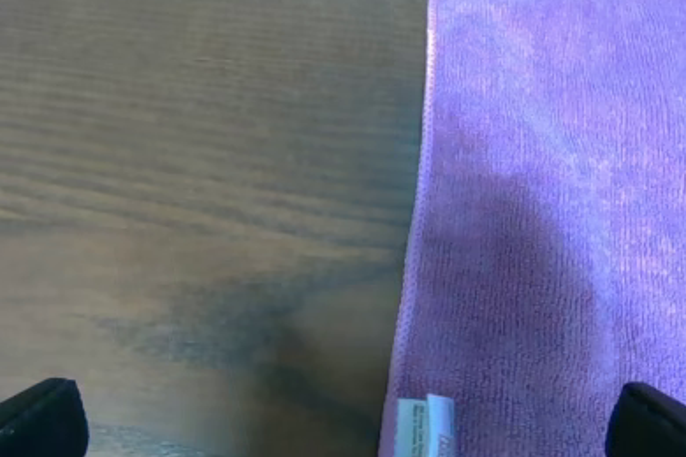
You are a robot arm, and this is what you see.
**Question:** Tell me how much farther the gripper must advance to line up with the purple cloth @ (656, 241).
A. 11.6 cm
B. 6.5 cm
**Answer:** A

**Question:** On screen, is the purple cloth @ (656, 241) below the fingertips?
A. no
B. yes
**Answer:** A

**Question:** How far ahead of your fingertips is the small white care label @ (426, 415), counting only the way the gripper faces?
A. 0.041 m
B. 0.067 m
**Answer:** B

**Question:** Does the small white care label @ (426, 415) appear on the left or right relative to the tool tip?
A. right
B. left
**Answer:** A

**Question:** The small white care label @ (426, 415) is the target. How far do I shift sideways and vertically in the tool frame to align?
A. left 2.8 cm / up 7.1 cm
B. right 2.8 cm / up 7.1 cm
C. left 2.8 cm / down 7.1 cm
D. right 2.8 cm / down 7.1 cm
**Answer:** D

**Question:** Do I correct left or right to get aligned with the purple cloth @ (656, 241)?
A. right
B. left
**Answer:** A

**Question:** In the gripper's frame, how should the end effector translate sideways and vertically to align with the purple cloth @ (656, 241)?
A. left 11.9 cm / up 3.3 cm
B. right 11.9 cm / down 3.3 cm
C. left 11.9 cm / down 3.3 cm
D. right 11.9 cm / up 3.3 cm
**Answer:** B

